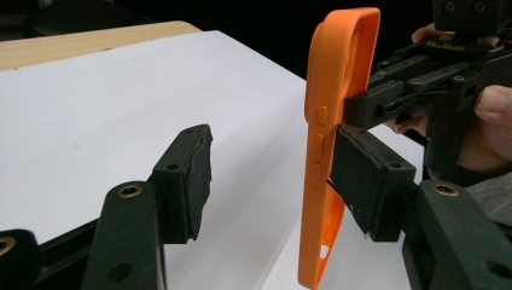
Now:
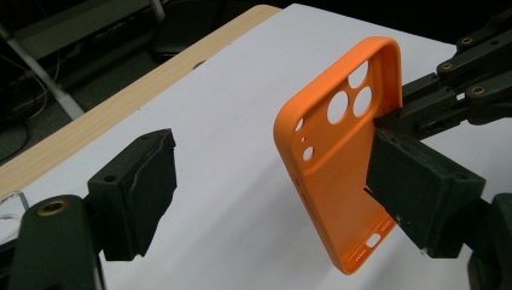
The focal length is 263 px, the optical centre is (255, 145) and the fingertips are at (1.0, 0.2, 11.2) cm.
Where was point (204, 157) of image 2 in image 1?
[112, 139]
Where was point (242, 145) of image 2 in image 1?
[160, 135]
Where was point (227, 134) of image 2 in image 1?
[143, 121]
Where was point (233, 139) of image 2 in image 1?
[150, 127]
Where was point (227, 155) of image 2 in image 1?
[142, 141]
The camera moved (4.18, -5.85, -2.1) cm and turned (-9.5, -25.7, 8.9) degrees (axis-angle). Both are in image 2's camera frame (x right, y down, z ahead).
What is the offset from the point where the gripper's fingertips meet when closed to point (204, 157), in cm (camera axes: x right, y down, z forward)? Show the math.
Match in image 1: (112, 139)
Lens distortion: small
Without the rotation = (112, 139) rotated by (9.5, 25.7, -8.9) degrees = (238, 109)
Shift in y = 109 − 157 = -48 px
Pixels from centre = 109 − 145 = -36 px
Depth = (focal length × move down − pixels from centre × move ahead) / shift = (263 × (-5.85) − (-36) × (-2.1)) / (-48) = (-1538.55 − 75.6) / (-48) = -1614.15 / (-48) = 33.6 cm
Right of the camera = (x − centre x) × depth / focal length = (204 − 255) × 33.6 / 263 = -6.5 cm
Down from the camera = (y − centre y) × depth / focal length = (157 − 145) × 33.6 / 263 = 1.5 cm
From the fingertips = (right, down, depth) − fingertips = (-6.5, 1.5, 33.6) − (1.0, 0.2, 11.2) = (-7.5, 1.3, 22.4) cm
Between the fingers? no
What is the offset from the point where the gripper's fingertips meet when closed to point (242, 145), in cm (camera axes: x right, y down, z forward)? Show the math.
Match in image 1: (160, 135)
Lens distortion: small
Without the rotation = (160, 135) rotated by (9.5, 25.7, -8.9) degrees = (277, 97)
Shift in y = 97 − 145 = -48 px
Pixels from centre = 97 − 145 = -48 px
Depth = (focal length × move down − pixels from centre × move ahead) / shift = (263 × (-5.85) − (-48) × (-2.1)) / (-48) = (-1538.55 − 100.8) / (-48) = -1639.35 / (-48) = 34.2 cm
Right of the camera = (x − centre x) × depth / focal length = (242 − 255) × 34.2 / 263 = -1.7 cm
Down from the camera = (y − centre y) × depth / focal length = (145 − 145) × 34.2 / 263 = 0.0 cm
From the fingertips = (right, down, depth) − fingertips = (-1.7, 0.0, 34.2) − (1.0, 0.2, 11.2) = (-2.7, -0.2, 23.0) cm
Between the fingers? no
